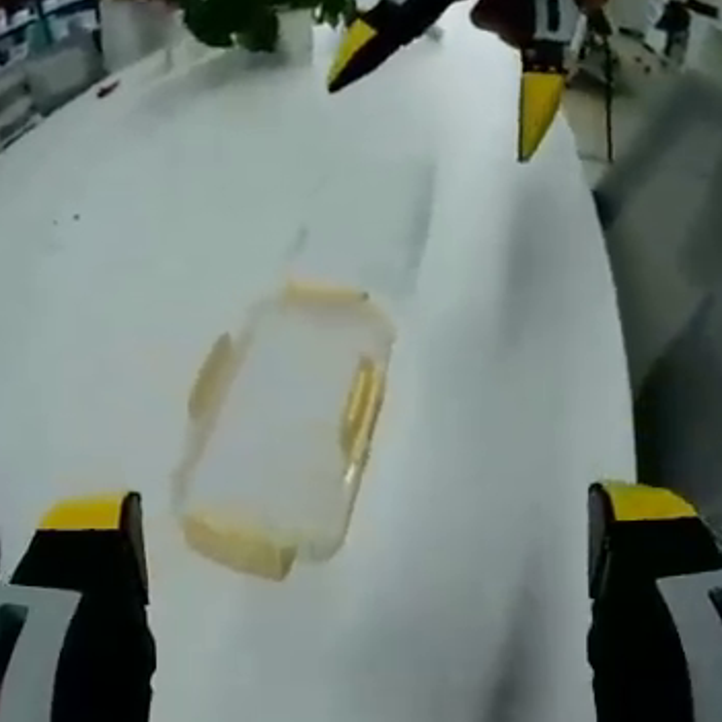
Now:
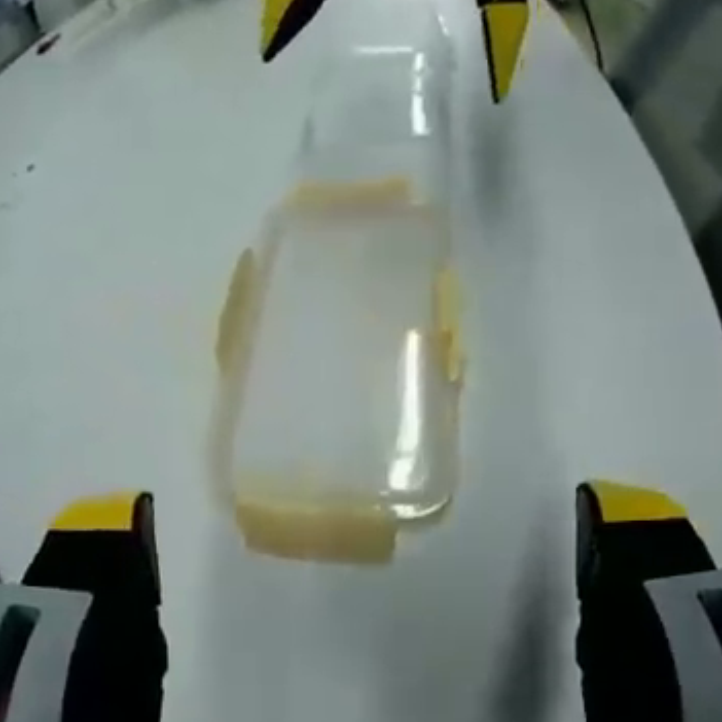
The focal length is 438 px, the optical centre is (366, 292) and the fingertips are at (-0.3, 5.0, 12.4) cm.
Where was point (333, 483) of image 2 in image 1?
[261, 520]
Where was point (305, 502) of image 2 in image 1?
[241, 531]
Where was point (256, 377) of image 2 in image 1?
[218, 433]
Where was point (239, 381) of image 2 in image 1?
[205, 435]
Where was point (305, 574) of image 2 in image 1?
[240, 585]
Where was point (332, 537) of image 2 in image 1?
[256, 559]
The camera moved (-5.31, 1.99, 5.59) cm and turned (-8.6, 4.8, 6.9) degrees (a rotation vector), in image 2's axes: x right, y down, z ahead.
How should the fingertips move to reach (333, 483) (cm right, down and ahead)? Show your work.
Same point in image 1: (261, 520)
Lens distortion: too large to triangulate
Depth by eye ≈ 17.3 cm
Right of the camera ≈ -1.4 cm
Down from the camera ≈ 8.1 cm
From the fingertips = (right, down, depth) − fingertips = (-1.4, 8.1, 17.3) − (-0.3, 5.0, 12.4) = (-1.1, 3.1, 4.9) cm
Between the fingers? no
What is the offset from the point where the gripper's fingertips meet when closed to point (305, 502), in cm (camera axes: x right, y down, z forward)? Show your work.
Same point in image 1: (241, 531)
Lens distortion: too large to triangulate
Depth by eye ≈ 16.8 cm
Right of the camera ≈ -2.6 cm
Down from the camera ≈ 8.9 cm
From the fingertips = (right, down, depth) − fingertips = (-2.6, 8.9, 16.8) − (-0.3, 5.0, 12.4) = (-2.3, 3.9, 4.4) cm
Between the fingers? no
